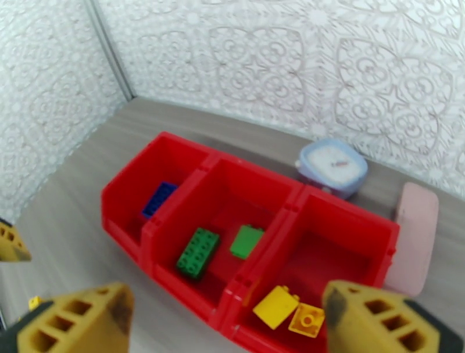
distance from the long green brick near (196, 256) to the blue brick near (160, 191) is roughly 13 cm
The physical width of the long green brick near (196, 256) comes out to 3 cm.
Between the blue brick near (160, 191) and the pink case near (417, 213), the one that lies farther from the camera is the blue brick.
